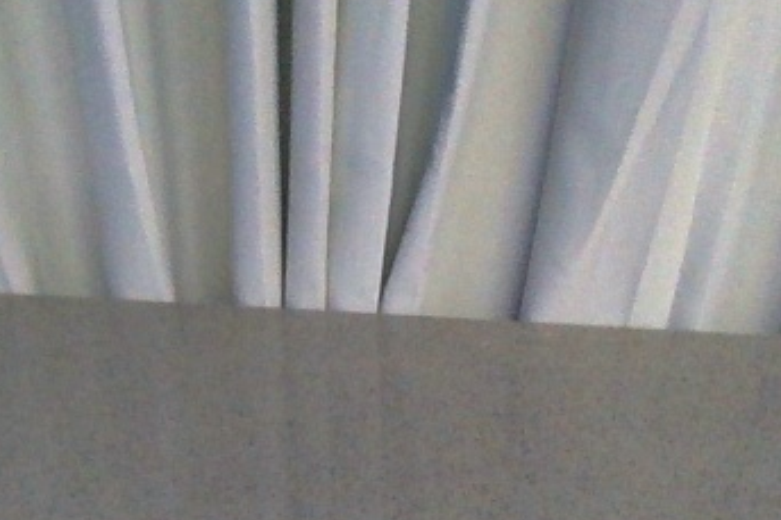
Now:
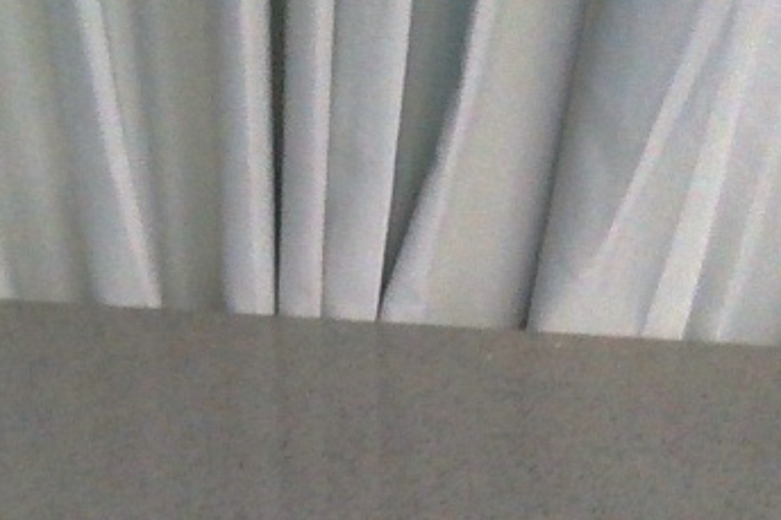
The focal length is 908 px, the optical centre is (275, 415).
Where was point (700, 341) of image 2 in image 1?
[682, 330]
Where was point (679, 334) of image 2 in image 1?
[663, 325]
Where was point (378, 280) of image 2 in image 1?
[378, 275]
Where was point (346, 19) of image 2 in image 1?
[348, 29]
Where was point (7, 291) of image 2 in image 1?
[29, 287]
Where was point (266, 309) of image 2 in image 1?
[274, 303]
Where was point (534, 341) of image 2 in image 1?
[526, 331]
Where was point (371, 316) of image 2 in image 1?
[372, 309]
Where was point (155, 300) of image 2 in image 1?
[169, 295]
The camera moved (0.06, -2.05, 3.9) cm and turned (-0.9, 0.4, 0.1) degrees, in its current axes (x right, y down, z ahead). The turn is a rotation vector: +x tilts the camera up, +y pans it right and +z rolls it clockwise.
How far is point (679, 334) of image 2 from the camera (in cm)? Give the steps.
In image 1: (663, 325)
Lens distortion: small
Without the rotation = (663, 325) rotated by (0.9, -0.4, -0.1) degrees = (656, 310)
Parallax in y = 310 − 334 = -24 px
Pixels from centre = 310 − 415 = -105 px
Depth = (focal length × move down − pixels from centre × move ahead) ÷ parallax = (908 × (-2.05) − (-105) × 3.9) ÷ (-24) = (-1861.4 − (-409.5)) ÷ (-24) = -1451.9 ÷ (-24) = 60.5 cm
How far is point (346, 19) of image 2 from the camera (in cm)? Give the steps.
In image 1: (348, 29)
Lens distortion: small
Without the rotation = (348, 29) rotated by (0.9, -0.4, -0.1) degrees = (341, 12)
Parallax in y = 12 − 19 = -7 px, too small to triangulate
Estimated depth ≈ 51.6 cm
